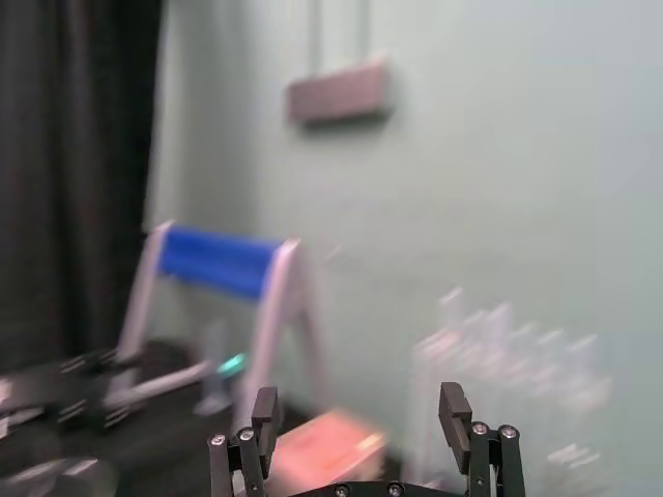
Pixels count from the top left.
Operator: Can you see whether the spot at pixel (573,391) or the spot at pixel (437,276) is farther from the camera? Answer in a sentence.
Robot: Checking the spot at pixel (573,391) against the spot at pixel (437,276), the farther from the camera turns out to be the spot at pixel (437,276).
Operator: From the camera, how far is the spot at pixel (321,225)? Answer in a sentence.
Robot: The distance between the camera and the spot at pixel (321,225) comes out to 933 mm.
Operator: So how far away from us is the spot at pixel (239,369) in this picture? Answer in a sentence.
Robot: The range from the camera to the spot at pixel (239,369) is 538 mm.
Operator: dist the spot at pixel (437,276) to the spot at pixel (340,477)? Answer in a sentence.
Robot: In the real scene, the spot at pixel (437,276) and the spot at pixel (340,477) are separated by 426 mm, point to point.
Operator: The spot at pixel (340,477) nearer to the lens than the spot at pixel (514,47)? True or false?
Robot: true
